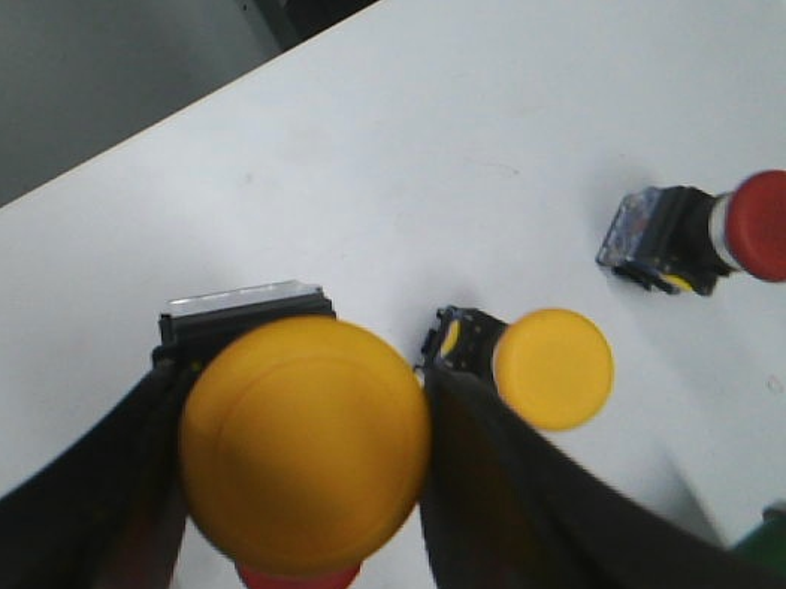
- With view-space z negative in front of the camera, would the red-capped button at (758,204) or the yellow cap at (305,420) have a z of greater magnitude? Select the yellow cap at (305,420) or the red-capped button at (758,204).
A. the red-capped button
B. the yellow cap
- A. the red-capped button
- Using pixel coordinates with the origin at the top-left corner, does the yellow cap at (305,420) have a larger x value than the red-capped button at (758,204)?
A. no
B. yes
- A. no
- If a robot cleared objects in order of distance from the camera, nearest first, would the red-capped button at (758,204) be cleared before the yellow cap at (305,420)?
A. no
B. yes
- A. no
- Rejecting the object shown lower in the frame, which of the red-capped button at (758,204) or the yellow cap at (305,420) would be chosen?
A. the red-capped button
B. the yellow cap
- A. the red-capped button
